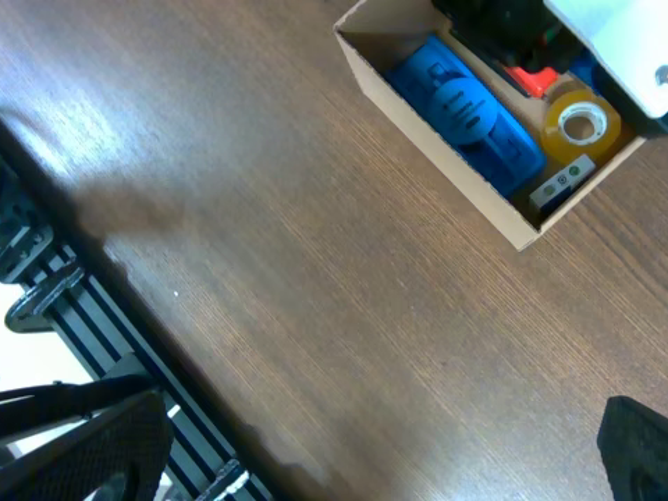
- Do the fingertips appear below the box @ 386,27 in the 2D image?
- Yes.
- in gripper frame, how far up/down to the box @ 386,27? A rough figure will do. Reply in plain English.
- For the arm to point straight at the box @ 386,27, its up/down shift in the gripper frame is 3 inches up.
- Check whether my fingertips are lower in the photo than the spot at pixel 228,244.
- Yes.
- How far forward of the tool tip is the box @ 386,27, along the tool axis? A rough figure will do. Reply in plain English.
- The axial distance from the jaws to the box @ 386,27 is 12 inches.
